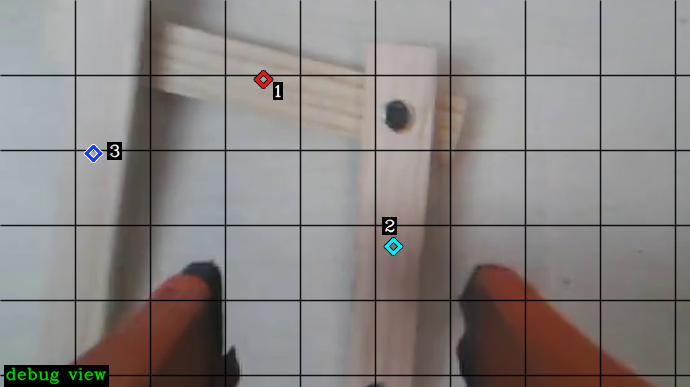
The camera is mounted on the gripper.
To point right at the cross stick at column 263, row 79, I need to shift two centimetres to the left and three centimetres up.
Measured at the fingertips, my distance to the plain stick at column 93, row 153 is nine centimetres.
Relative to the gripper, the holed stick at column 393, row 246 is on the right.
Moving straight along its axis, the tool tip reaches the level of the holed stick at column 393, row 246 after five centimetres.
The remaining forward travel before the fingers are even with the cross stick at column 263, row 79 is six centimetres.
